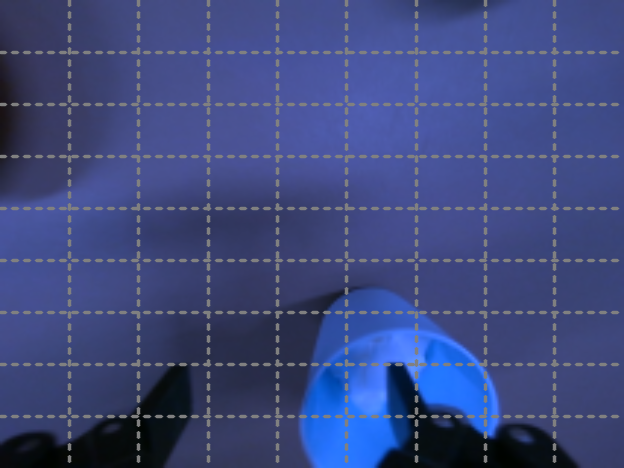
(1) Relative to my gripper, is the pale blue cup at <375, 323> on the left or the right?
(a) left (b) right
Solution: (b) right
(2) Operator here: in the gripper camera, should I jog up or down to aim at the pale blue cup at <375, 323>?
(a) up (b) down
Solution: (a) up
